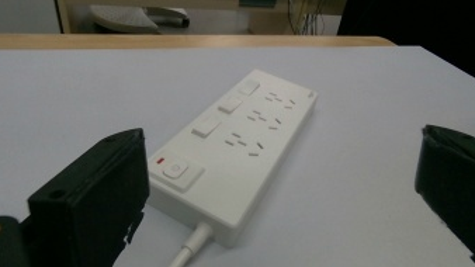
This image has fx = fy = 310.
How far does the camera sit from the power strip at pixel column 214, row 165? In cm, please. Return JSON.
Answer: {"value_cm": 23.9}
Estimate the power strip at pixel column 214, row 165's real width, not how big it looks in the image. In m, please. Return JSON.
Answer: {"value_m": 0.085}
